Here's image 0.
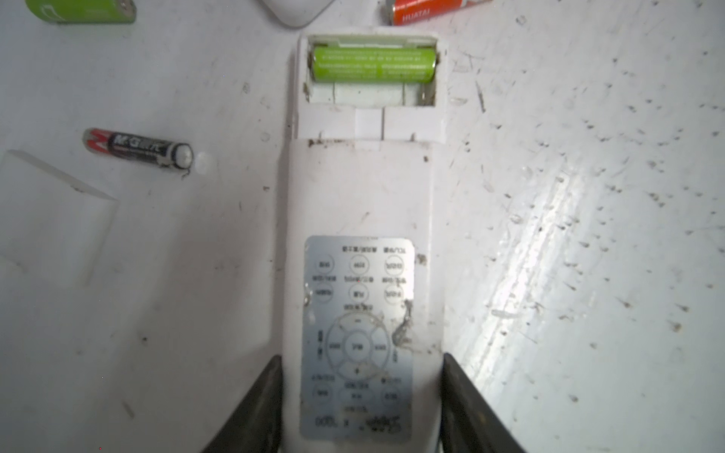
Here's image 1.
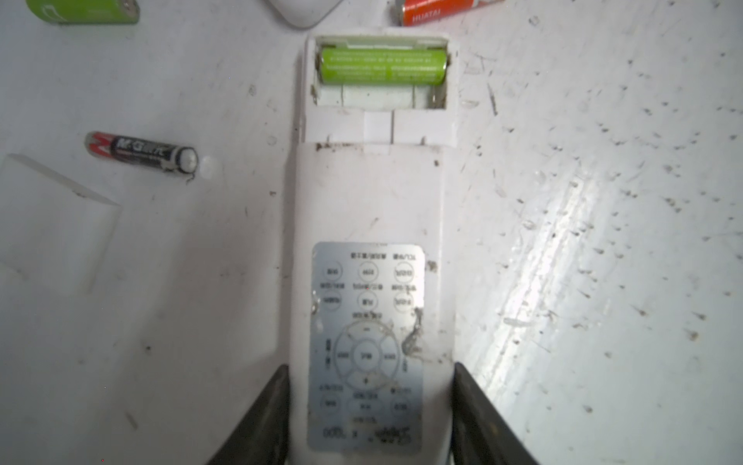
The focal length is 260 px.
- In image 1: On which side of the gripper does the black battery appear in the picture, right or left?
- Left.
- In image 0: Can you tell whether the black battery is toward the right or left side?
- Left.
